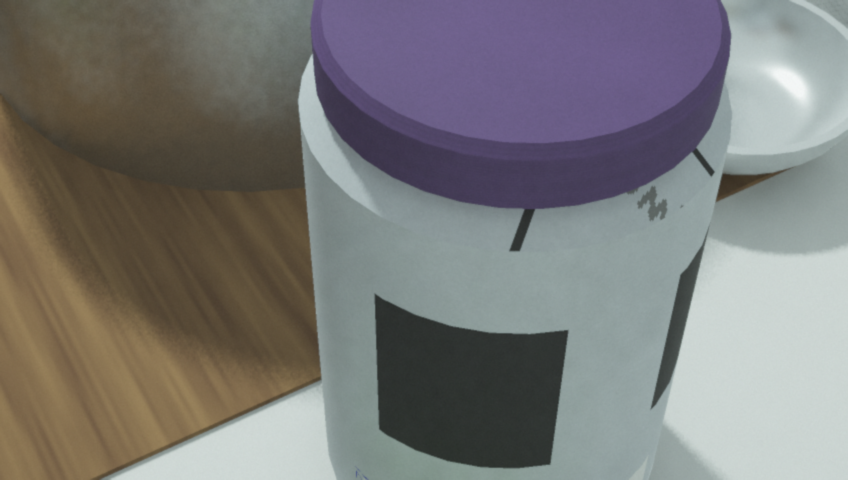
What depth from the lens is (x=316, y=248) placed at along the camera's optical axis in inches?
10.17

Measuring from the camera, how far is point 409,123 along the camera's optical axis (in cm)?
21.3

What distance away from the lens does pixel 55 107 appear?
1.278ft

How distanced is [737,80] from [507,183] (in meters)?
0.23

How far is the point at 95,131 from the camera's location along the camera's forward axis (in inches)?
15.21

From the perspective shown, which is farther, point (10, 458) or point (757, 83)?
point (757, 83)

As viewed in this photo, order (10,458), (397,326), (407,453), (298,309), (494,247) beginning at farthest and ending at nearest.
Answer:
(298,309) → (10,458) → (407,453) → (397,326) → (494,247)

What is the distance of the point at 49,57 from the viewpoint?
37.2 cm

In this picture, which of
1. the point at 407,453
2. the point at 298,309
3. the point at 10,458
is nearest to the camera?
the point at 407,453

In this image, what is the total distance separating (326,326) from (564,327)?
0.06 meters

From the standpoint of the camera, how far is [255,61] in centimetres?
35.4

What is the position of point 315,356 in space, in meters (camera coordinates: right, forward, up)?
(-0.029, 0.348, -0.031)

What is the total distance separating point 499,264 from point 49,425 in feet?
0.53

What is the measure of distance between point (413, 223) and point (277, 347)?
5.38 inches

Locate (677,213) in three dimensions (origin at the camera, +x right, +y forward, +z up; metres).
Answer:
(0.044, 0.228, 0.005)

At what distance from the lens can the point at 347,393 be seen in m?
0.28

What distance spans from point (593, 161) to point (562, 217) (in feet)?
0.04

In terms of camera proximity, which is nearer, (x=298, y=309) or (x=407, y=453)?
(x=407, y=453)

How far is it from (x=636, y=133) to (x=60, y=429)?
18.6cm

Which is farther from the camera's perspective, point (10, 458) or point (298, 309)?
point (298, 309)

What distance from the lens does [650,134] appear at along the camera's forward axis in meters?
0.21

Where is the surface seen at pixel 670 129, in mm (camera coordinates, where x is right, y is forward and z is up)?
(41, 215, 18)

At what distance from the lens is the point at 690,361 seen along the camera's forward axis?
0.35m
